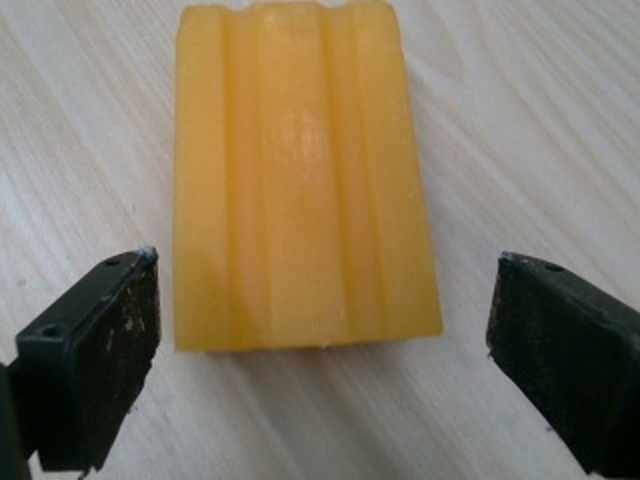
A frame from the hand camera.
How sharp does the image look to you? Slightly soft and low-resolution
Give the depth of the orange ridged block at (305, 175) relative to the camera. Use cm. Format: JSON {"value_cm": 12.6}
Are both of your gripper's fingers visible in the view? Yes, both of your gripper's fingers are visible.
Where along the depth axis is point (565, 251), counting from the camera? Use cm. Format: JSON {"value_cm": 16.8}
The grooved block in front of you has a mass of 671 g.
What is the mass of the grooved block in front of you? 671 g
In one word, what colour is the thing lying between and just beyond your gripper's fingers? Orange
